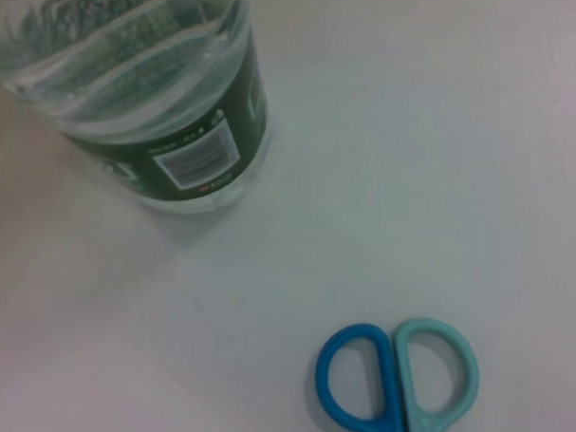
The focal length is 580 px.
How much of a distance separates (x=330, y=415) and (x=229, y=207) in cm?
8.1

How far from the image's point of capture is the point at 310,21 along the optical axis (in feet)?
0.758

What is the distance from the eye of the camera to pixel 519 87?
0.220 metres

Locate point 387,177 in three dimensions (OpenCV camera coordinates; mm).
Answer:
(37, -14, 215)

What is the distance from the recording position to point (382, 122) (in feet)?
0.721

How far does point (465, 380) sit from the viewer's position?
0.645ft

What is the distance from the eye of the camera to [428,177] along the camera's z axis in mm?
214

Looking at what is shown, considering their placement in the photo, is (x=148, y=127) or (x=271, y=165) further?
(x=271, y=165)

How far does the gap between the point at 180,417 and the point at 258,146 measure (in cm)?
9.6

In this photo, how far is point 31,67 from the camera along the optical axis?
11.3cm

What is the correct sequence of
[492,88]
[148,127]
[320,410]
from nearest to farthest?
[148,127] → [320,410] → [492,88]

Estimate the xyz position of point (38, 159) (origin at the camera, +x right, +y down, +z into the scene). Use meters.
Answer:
(-0.096, -0.022, 0.223)

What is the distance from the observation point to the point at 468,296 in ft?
0.667

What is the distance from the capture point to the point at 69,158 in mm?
223

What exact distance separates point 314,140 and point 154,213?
66 millimetres

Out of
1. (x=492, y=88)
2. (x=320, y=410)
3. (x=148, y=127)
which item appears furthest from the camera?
(x=492, y=88)

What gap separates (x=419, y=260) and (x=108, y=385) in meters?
0.118

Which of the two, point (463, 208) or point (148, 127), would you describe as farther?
point (463, 208)

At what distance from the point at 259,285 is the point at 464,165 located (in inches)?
3.43

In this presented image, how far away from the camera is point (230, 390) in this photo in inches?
7.89

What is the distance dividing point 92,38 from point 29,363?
0.139m

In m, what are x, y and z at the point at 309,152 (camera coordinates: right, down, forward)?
(0.008, -0.024, 0.219)

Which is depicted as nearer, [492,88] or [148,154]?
[148,154]
